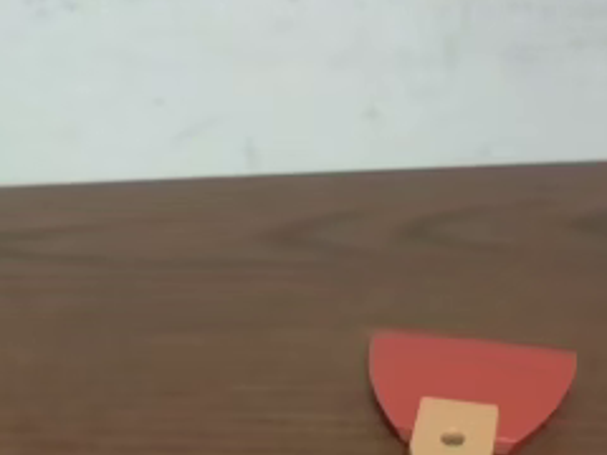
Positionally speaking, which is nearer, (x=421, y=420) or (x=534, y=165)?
(x=421, y=420)

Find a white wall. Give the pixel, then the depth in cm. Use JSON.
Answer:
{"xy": [314, 6], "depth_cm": 57.6}

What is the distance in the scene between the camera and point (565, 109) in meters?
0.598

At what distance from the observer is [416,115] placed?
604 millimetres

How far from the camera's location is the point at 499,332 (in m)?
0.424

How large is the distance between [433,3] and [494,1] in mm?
41

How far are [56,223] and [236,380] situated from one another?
0.771ft

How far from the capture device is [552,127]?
60.3 cm

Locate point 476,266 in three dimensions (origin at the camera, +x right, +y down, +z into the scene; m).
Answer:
(0.103, 0.024, 0.487)

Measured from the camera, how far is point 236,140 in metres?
0.619

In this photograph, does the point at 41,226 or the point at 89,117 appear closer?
the point at 41,226

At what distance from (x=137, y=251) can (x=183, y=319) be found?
9.5cm

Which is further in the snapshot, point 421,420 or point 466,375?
point 466,375

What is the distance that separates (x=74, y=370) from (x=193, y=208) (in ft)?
0.620

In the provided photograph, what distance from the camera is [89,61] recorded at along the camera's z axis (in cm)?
60.0

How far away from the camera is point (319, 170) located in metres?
0.627

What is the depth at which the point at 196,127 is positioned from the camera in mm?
616

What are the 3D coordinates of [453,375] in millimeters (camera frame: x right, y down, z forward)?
(68, 67, 368)
